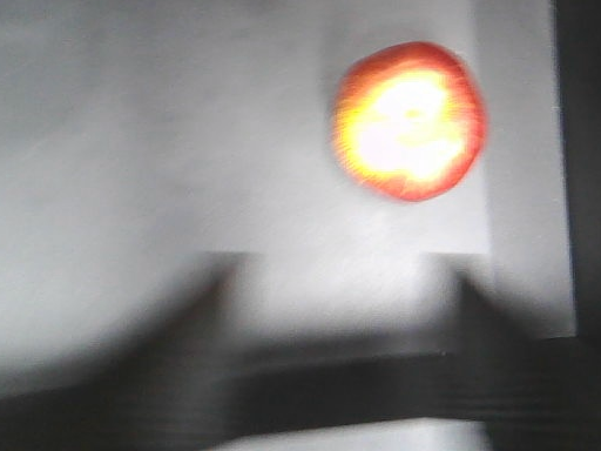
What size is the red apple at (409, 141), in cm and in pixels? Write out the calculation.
True span: about 7.4 cm
Opposite edges: (409, 42), (409, 200)
Span in pixels = 200 - 42 = 158 px
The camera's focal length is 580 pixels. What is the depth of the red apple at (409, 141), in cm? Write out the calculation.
Distance = focal length * true span / span in pixels = 580 * 7.4 / 158 = 27.2 cm
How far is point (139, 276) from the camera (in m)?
0.34
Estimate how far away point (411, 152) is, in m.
0.26
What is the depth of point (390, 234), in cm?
34.0
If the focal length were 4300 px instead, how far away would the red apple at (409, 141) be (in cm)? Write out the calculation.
Distance = focal length * true span / span in pixels = 4300 * 7.4 / 158 = 201.4 cm
